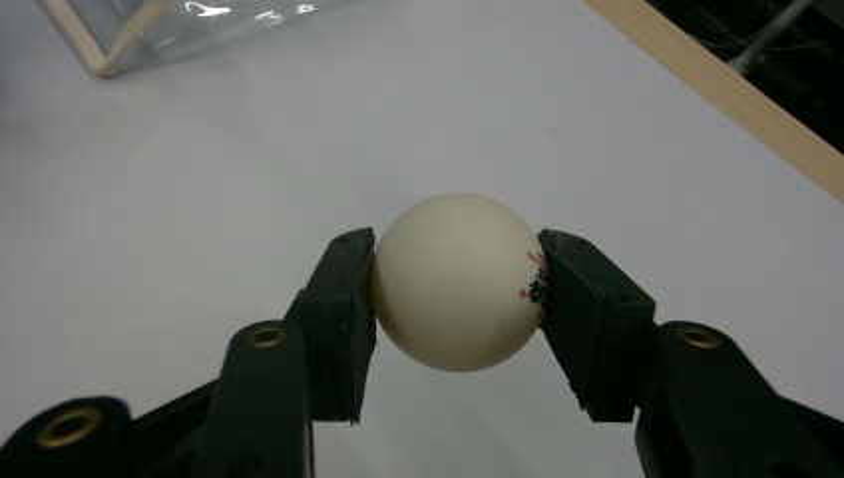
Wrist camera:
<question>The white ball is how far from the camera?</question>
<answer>about 0.084 m</answer>
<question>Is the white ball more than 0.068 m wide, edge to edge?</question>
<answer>no</answer>
